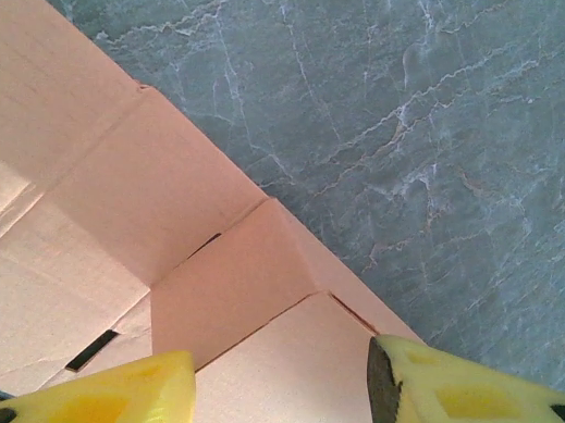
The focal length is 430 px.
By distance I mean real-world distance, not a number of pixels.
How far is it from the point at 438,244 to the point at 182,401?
0.147 metres

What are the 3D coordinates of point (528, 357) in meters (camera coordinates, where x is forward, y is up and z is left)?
(0.277, -0.093, -0.157)

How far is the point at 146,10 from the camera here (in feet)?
0.367

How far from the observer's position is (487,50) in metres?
0.173

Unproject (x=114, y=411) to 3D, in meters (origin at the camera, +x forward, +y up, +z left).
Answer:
(0.071, -0.033, 0.028)

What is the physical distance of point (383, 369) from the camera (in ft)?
0.265

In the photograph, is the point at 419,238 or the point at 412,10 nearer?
the point at 412,10

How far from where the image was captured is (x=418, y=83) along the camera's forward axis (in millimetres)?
162

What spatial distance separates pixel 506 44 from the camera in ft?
0.579

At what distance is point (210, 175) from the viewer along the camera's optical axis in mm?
129

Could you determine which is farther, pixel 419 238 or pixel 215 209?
pixel 419 238

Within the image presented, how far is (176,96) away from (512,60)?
0.145 m

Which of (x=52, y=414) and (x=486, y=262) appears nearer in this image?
(x=52, y=414)

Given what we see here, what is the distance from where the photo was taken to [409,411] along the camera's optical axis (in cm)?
6.6

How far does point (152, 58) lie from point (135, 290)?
68 mm

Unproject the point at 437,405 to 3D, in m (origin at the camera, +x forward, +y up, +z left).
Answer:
(0.065, -0.029, -0.023)

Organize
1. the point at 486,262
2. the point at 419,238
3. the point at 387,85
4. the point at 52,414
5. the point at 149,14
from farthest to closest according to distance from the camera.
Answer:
the point at 486,262 > the point at 419,238 > the point at 387,85 > the point at 149,14 > the point at 52,414

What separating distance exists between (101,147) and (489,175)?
0.168m

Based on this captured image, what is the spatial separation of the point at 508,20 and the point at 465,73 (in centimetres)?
2.9

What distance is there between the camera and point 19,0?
0.096 metres

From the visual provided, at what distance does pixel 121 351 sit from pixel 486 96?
17.3 centimetres

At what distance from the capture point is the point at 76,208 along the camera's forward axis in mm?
114

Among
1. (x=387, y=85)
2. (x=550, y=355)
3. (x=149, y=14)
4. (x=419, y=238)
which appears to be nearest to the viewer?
(x=149, y=14)
